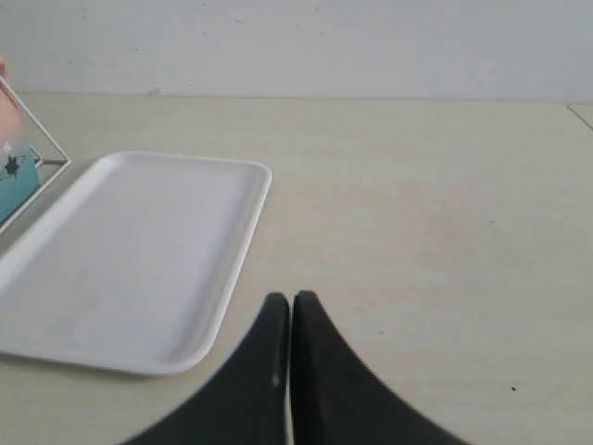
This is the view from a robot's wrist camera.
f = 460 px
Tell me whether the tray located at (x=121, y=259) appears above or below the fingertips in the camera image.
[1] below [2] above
2
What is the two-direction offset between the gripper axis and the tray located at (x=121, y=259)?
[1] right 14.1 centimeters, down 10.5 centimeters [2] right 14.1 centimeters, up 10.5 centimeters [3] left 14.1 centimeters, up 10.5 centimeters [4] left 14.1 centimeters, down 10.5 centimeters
4
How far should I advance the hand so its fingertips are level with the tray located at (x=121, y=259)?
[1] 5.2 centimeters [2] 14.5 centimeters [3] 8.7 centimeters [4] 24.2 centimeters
4
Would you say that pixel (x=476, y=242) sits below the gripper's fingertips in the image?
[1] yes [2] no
2
